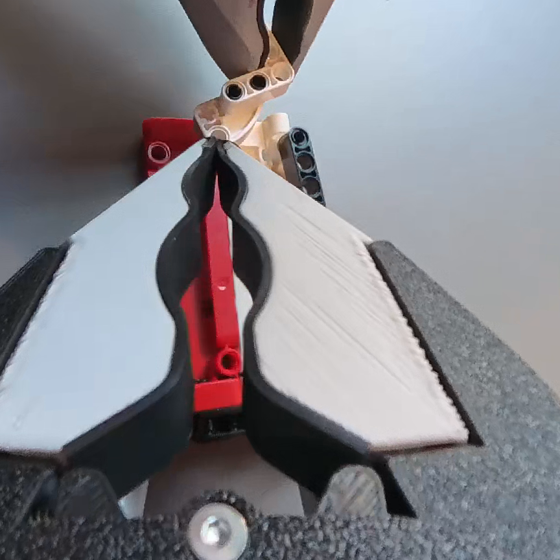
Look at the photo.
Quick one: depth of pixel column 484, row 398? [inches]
I'd say 3.0in.

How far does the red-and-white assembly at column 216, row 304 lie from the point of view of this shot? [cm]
15.6cm from the camera.

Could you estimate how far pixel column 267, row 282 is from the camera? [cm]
The depth is 9.5cm.

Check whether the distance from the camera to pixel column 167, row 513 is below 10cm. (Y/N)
N

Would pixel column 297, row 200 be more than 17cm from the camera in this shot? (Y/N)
N

